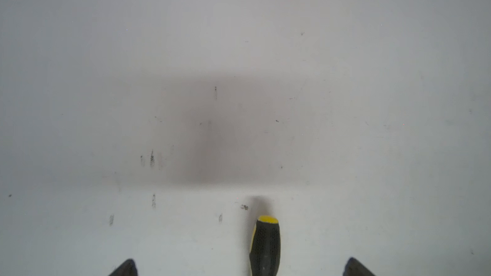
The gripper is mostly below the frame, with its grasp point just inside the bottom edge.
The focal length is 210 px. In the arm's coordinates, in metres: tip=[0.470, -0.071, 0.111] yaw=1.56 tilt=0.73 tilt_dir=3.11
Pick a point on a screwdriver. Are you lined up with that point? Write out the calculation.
Screwdriver: pixel (264, 251)
Spot straight below the gripper: (235, 239)
Gap right in the image ≈ 0.022 m
Gap up in the image ≈ -0.006 m
Image right, in the arm's axes = (cos(yaw), sin(yaw)) = (cos(1.56), sin(1.56)) = (0.011, 1.000)
Image up, in the arm's axes = (-sin(yaw), cos(yaw)) = (-1.000, 0.011)
Move = gap right × image right + gap up × image up = 0.022 × (0.011, 1.000) + (-0.006) × (-1.000, 0.011) = (0.006, 0.022) m
Target = tip + move = (0.470, -0.071) + (0.006, 0.022) = (0.476, -0.049) m
Length of the move = √(0.006² + 0.022²) = 0.023 m
Lined up (within 0.02 m)? 0.023 ≥ 0.02, so no
